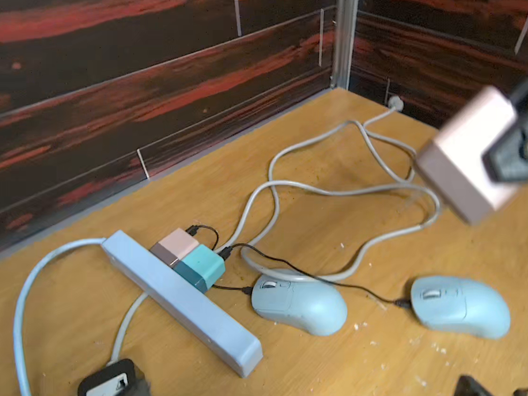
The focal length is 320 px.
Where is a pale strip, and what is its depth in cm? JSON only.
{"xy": [184, 302], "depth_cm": 32.3}
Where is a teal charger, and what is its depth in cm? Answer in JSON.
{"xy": [203, 268], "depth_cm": 35.5}
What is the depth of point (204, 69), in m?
0.524
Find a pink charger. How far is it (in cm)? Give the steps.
Location: (174, 244)
Edges: (160, 258), (189, 235)
Span in the image = √((189 − 160)² + (258 − 235)²) = 37 px
Physical span ≈ 4.1 cm
Depth = focal length × physical span ÷ span in the image = 320 × 4.1 ÷ 37 = 35.5 cm
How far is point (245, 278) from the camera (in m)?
0.399
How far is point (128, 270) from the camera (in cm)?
36.3
